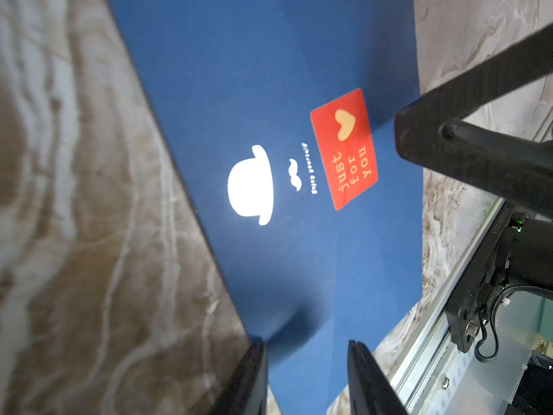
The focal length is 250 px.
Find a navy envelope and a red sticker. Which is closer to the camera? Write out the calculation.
Navy envelope: at (246, 49), depth ≈ 7.1 cm
Red sticker: at (339, 121), depth ≈ 9.6 cm
Compare the depths: 7.1 < 9.6
Closer: navy envelope
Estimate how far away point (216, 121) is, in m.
0.069
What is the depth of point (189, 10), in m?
0.061
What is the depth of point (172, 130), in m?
0.063
